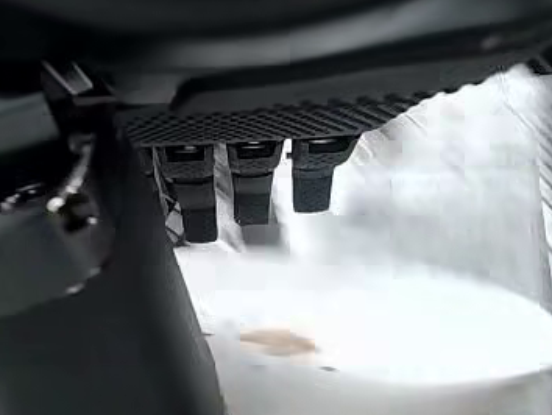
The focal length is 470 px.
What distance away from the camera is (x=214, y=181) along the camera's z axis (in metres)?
0.15

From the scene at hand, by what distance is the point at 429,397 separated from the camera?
16.2 centimetres

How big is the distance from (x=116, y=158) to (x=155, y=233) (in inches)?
0.46

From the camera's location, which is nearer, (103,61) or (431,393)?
(103,61)

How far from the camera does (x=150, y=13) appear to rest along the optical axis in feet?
0.16

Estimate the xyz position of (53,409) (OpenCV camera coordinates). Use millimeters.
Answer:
(-29, 27, 56)

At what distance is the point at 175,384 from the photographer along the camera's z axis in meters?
0.06

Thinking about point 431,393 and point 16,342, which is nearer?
point 16,342

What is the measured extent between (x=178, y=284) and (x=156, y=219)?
0.01 m

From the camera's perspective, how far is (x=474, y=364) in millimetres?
171

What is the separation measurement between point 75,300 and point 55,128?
2.0 cm

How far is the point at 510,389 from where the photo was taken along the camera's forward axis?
0.17 metres

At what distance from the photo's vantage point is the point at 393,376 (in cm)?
15.9

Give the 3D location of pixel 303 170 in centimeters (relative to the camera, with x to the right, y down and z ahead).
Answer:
(0.8, -1.1, 15.1)

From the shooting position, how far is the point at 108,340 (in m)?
0.06

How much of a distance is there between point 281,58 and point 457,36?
0.059 feet

